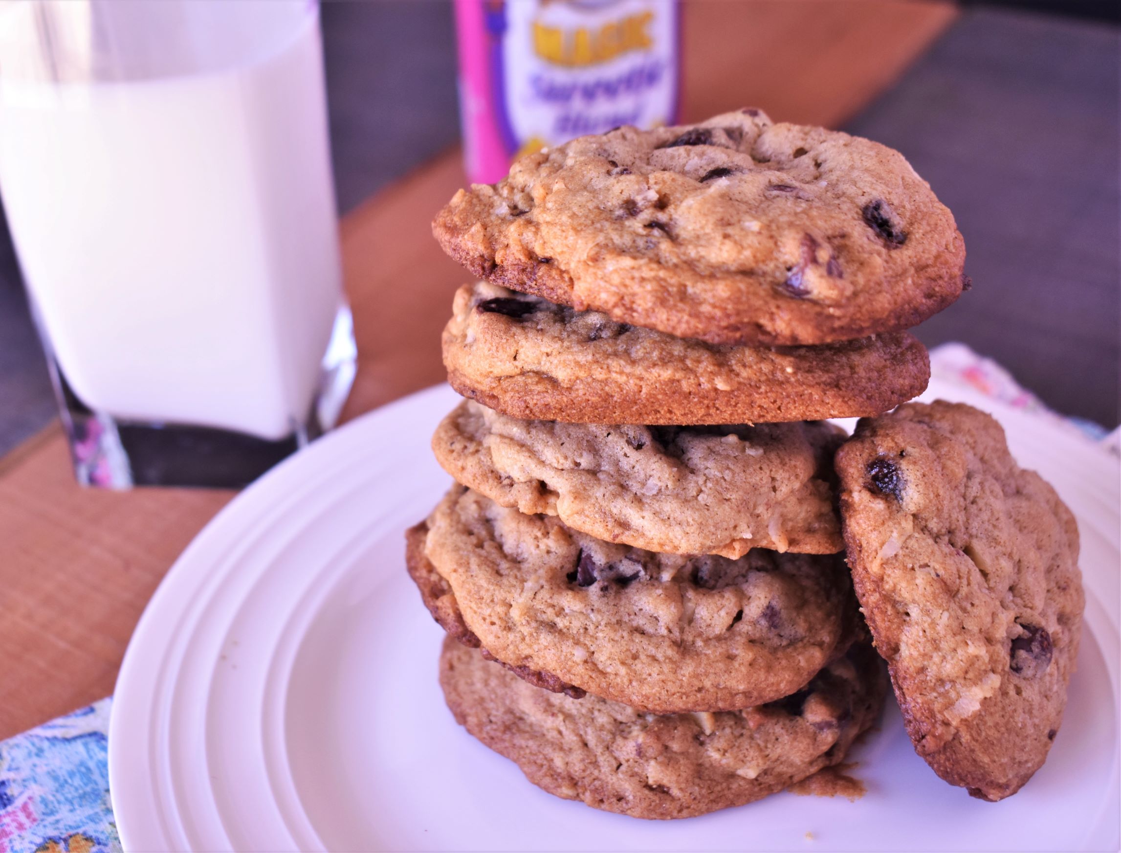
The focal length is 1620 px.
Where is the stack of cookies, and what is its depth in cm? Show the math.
Position in the image: (727, 480)
Edges: (575, 144), (978, 794)
Size in pixels = sqrt((978 - 575)^2 + (794 - 144)^2) = 765 px
Actual size: about 12.0 cm
Distance from the camera = focal length * actual size / size in pixels = 1620 * 12.0 / 765 = 25.4 cm
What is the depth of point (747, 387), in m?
0.236
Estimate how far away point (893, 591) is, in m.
0.246
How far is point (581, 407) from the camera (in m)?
0.243
